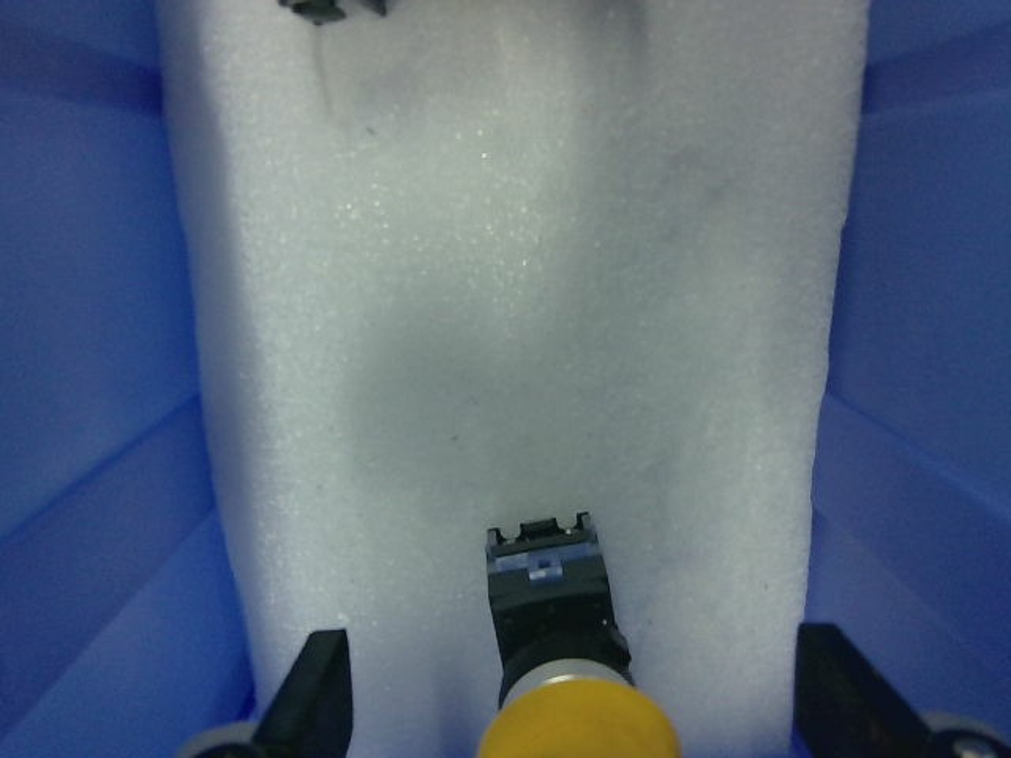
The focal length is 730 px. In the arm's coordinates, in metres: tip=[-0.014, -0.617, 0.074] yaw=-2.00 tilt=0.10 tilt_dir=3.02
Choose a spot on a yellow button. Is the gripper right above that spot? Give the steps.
Yellow button: at (580, 717)
Spot straight below the gripper: (566, 644)
Offset right in the picture ≈ 0.000 m
Offset up in the picture ≈ 0.001 m
Picture right, in the arm's axes = (cos(yaw), sin(yaw)) = (cos(-2.00), sin(-2.00)) = (-0.416, -0.909)
Picture up, in the arm's axes = (-sin(yaw), cos(yaw)) = (0.909, -0.416)
Move = offset right × picture right + offset up × picture up = 0.000 × (-0.416, -0.909) + 0.001 × (0.909, -0.416) = (0.001, 0.000) m
New position = tip + move = (-0.014, -0.617) + (0.001, 0.000) = (-0.013, -0.617) m
Length of the move = √(0.001² + 0.000²) = 0.001 m
Lined up (within 0.02 m)? 0.001 < 0.02, so yes
